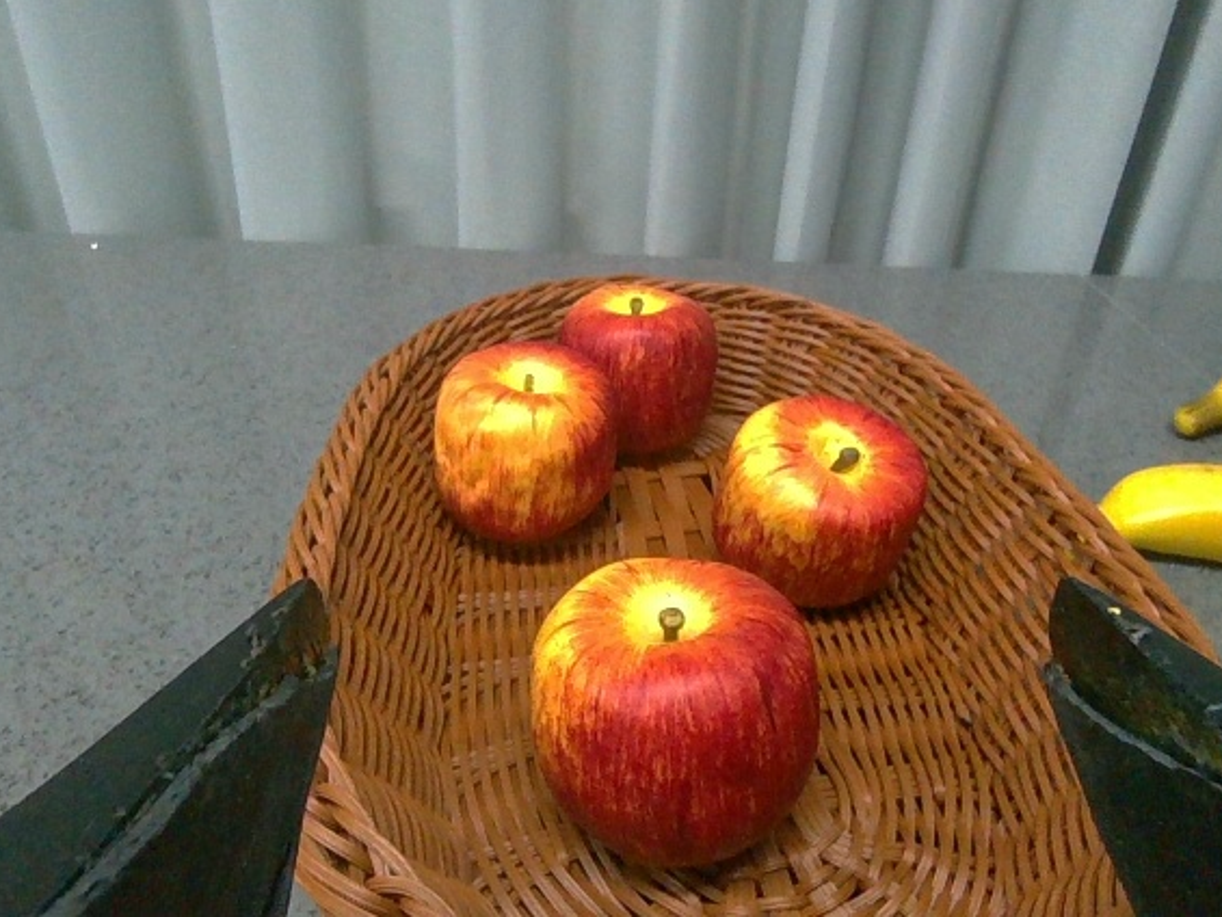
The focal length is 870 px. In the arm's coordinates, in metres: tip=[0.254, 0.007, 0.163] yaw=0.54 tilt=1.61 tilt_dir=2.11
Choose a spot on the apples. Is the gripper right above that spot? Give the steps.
Apples: at (673, 712)
Spot straight below the gripper: below the image
Gap right in the image ~ 0.010 m
Gap up in the image ~ 0.057 m
Image right, in the arm's axes = (cos(yaw), sin(yaw)) = (cos(0.54), sin(0.54)) = (0.858, 0.514)
Image up, in the arm's axes = (-sin(yaw), cos(yaw)) = (-0.514, 0.858)
Move = gap right * image right + gap up * image up = 0.010 * (0.858, 0.514) + 0.057 * (-0.514, 0.858) = (-0.021, 0.054) m
Goal = tip + move = (0.254, 0.007) + (-0.021, 0.054) = (0.233, 0.061) m
Length of the move = sqrt((-0.021)**2 + 0.054**2) = 0.058 m
Lined up (within 0.02 m)? 0.058 >= 0.02, so no
